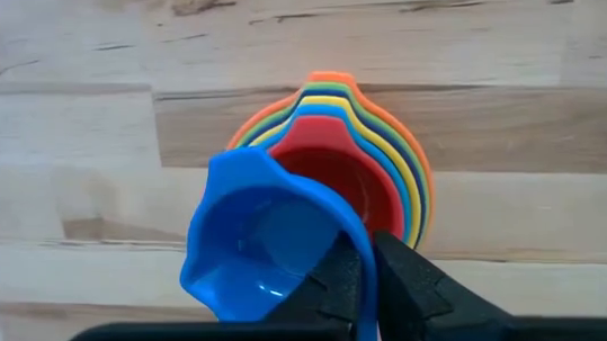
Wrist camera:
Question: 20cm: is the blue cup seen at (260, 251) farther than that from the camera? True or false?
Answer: False

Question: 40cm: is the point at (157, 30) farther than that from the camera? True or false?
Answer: False

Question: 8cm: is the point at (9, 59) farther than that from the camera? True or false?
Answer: True

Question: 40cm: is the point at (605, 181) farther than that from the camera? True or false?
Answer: False

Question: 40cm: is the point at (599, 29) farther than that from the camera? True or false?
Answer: False

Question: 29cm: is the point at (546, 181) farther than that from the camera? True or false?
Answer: False

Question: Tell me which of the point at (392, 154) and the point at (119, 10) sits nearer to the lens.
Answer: The point at (392, 154)

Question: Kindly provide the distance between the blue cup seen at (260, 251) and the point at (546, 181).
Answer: 16cm

